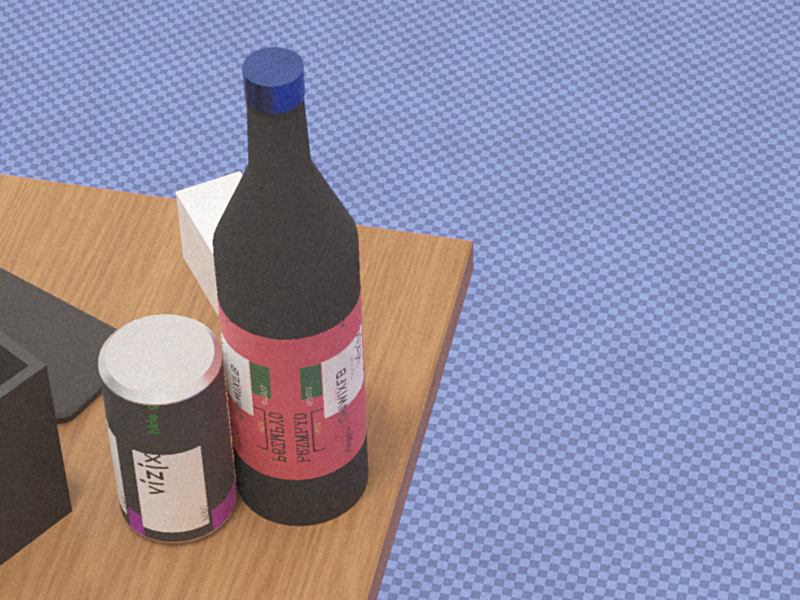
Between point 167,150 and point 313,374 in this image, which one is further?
point 167,150

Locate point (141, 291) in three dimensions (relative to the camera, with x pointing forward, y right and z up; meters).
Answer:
(1.490, -0.159, 0.005)

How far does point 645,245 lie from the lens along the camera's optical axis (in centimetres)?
260.2

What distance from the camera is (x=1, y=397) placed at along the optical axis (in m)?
1.26

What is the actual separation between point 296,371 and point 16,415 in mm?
152

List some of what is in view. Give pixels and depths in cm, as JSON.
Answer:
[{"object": "bottle", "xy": [290, 314], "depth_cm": 123.6}]

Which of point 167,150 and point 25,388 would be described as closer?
point 25,388

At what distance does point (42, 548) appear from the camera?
134.7 cm

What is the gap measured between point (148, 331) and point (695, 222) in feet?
4.63

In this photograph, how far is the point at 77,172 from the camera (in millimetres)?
2703

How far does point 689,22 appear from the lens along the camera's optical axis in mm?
2873

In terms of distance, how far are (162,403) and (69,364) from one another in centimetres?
18.9

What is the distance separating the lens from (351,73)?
2817 mm

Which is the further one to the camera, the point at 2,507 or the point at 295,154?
the point at 2,507

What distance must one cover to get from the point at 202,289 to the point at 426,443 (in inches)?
37.01

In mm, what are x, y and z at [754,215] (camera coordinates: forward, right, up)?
(2633, 386, 92)

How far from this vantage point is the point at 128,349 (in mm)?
1285

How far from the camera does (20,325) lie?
1.46 metres
